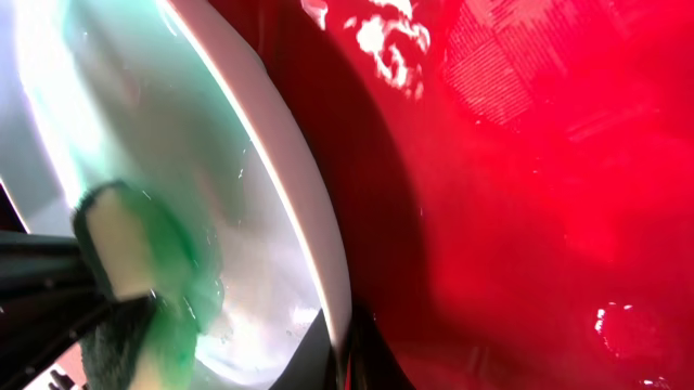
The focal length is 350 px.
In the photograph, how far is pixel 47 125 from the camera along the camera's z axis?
154mm

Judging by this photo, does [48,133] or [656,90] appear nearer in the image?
[656,90]

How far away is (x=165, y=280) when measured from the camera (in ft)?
0.421

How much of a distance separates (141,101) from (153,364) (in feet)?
0.321

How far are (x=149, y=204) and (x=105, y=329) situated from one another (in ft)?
0.169

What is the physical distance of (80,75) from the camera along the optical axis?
0.122m

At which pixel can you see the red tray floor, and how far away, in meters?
(521, 195), 0.061 meters

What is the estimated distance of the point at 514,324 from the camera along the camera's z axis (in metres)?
0.072

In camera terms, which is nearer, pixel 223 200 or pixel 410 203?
pixel 410 203

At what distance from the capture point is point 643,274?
56 millimetres

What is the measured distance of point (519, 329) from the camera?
7.2 cm

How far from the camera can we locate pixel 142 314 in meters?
0.136

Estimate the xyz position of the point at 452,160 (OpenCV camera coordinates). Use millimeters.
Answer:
(20, -6, 65)

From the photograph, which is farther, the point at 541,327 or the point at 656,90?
the point at 541,327

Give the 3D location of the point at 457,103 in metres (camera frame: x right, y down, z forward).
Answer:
(0.020, -0.016, 0.061)

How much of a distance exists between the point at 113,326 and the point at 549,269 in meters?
0.147

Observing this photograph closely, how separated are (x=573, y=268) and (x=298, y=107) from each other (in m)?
0.063

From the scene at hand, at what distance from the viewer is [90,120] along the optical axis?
0.131 metres
